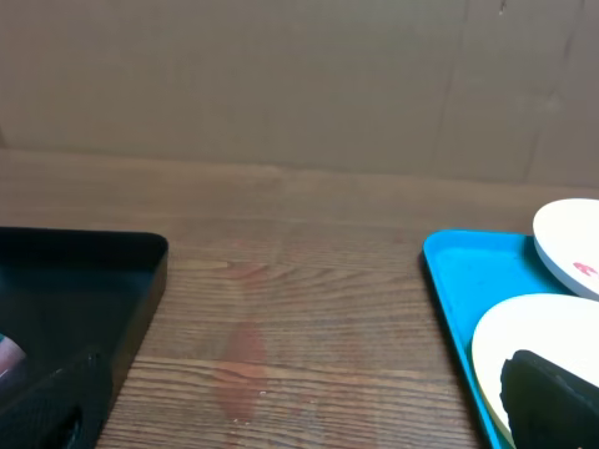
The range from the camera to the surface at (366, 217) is 492 mm.
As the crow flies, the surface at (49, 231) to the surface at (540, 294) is 428 mm.
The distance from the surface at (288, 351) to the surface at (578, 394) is 258 mm.
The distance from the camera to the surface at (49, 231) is 360 mm.
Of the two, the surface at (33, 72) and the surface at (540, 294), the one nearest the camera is the surface at (540, 294).
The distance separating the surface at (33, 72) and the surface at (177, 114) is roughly 211 mm.
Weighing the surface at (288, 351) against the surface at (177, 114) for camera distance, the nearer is the surface at (288, 351).
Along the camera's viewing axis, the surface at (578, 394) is 68 mm out.
